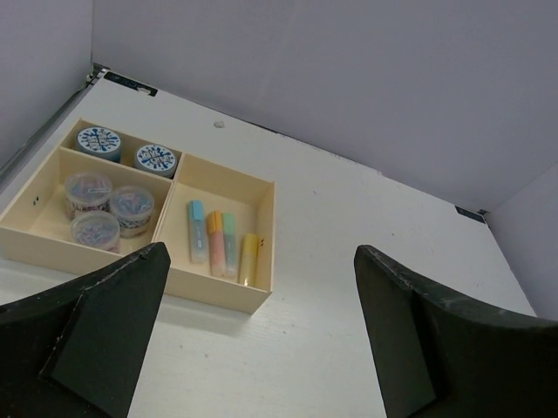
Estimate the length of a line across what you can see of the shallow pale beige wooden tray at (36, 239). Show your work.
True size ≈ 33.6 cm
Edges: (25, 185), (274, 241)
Size in pixels = √((274 − 25)² + (241 − 185)²) = 255 px
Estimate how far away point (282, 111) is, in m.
0.86
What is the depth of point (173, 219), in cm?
56.0
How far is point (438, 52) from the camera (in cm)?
73.4
